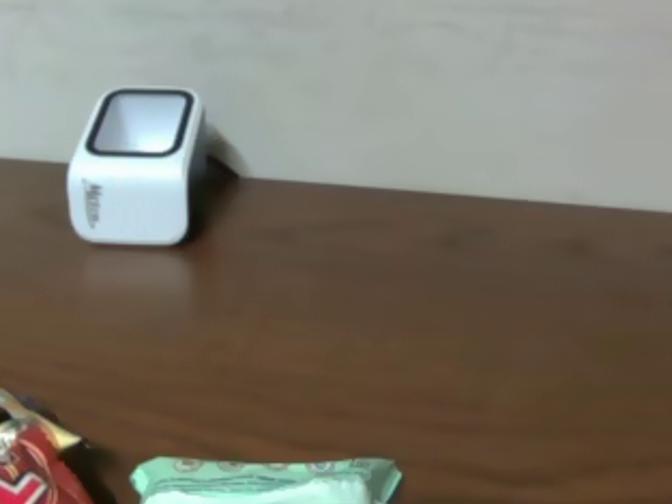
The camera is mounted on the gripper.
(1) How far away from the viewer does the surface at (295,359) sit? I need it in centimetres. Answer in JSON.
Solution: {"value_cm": 39.6}
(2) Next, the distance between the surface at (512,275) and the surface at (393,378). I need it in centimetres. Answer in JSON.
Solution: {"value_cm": 14.6}
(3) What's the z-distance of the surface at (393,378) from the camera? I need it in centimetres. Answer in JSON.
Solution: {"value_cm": 38.3}
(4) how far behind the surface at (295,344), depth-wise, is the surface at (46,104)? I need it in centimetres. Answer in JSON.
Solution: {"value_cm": 21.9}
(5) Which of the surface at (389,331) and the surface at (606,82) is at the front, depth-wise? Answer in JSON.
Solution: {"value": "surface at (389,331)"}
